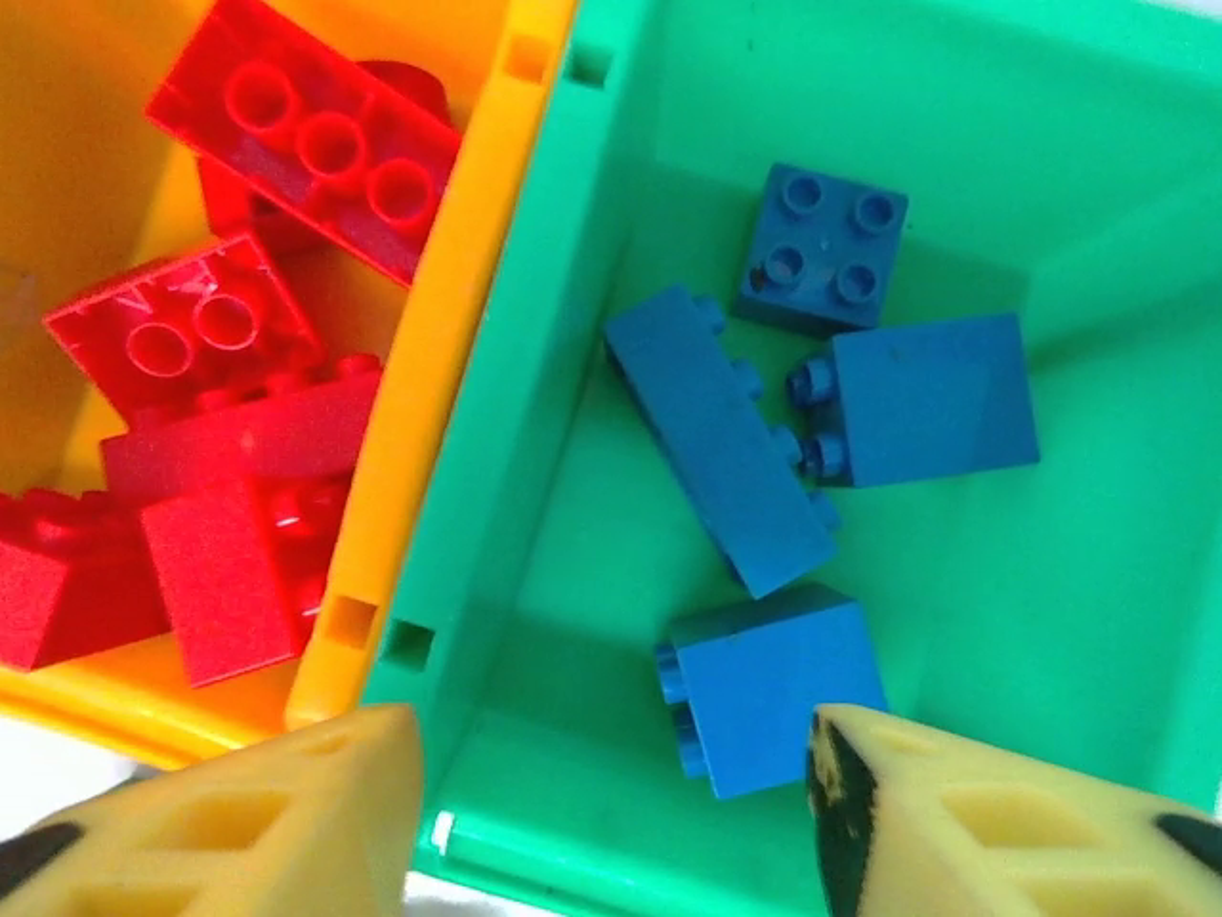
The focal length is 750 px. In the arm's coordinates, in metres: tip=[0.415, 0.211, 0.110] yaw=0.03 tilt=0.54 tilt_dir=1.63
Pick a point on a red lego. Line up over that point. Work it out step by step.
Red lego: at (340, 151)
Going straight down, the gripper lands at: (619, 637)
Gap right in the image ≈ -0.054 m
Gap up in the image ≈ 0.103 m
Image right, in the arm's axes = (cos(yaw), sin(yaw)) = (cos(0.03), sin(0.03)) = (1.000, 0.030)
Image up, in the arm's axes = (-sin(yaw), cos(yaw)) = (-0.030, 1.000)
Move = gap right · image right + gap up · image up = -0.054 · (1.000, 0.030) + 0.103 · (-0.030, 1.000) = (-0.057, 0.101) m
Goal = tip + move = (0.415, 0.211) + (-0.057, 0.101) = (0.358, 0.312) m
Length of the move = √((-0.057)² + 0.101²) = 0.116 m
Lined up before the move (within 0.02 m)? 0.116 ≥ 0.02, so no
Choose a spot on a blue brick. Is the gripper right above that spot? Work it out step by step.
Blue brick: at (732, 463)
Going straight down, the gripper lands at: (619, 637)
Gap right in the image ≈ 0.023 m
Gap up in the image ≈ 0.039 m
Image right, in the arm's axes = (cos(yaw), sin(yaw)) = (cos(0.03), sin(0.03)) = (1.000, 0.030)
Image up, in the arm's axes = (-sin(yaw), cos(yaw)) = (-0.030, 1.000)
Move = gap right · image right + gap up · image up = 0.023 · (1.000, 0.030) + 0.039 · (-0.030, 1.000) = (0.022, 0.040) m
Goal = tip + move = (0.415, 0.211) + (0.022, 0.040) = (0.437, 0.251) m
Length of the move = √(0.022² + 0.040²) = 0.046 m
Lined up (within 0.02 m)? 0.046 ≥ 0.02, so no
